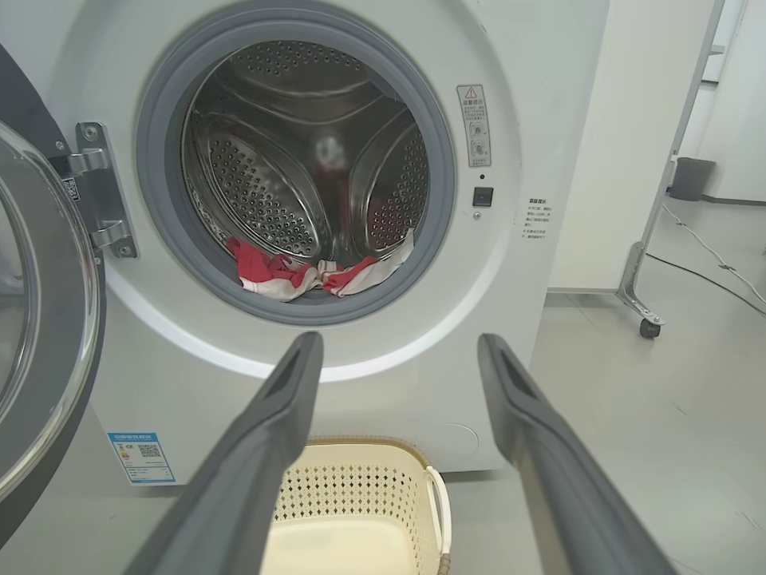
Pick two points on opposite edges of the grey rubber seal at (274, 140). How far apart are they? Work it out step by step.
Physical size ≈ 34.0 cm
Endpoints: (177, 43), (415, 281)
Size in pixels = sqrt((415 - 177)^2 + (281 - 43)^2) = 337 px
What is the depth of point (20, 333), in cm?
30.3
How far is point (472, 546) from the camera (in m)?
0.579
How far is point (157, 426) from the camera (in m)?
0.539
